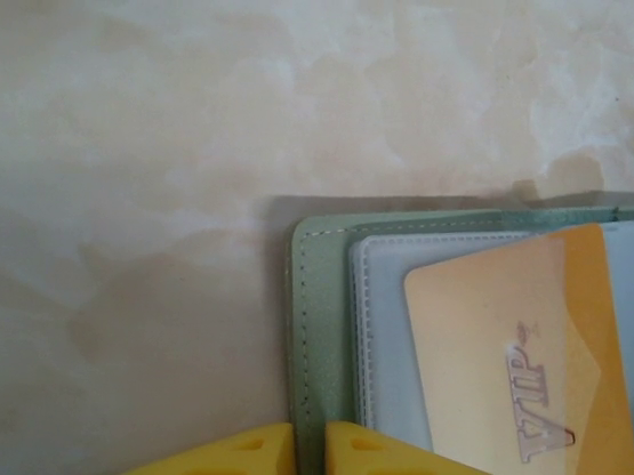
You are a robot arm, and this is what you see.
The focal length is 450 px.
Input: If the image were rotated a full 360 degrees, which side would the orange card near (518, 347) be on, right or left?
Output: right
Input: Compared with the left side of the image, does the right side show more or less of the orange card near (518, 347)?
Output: more
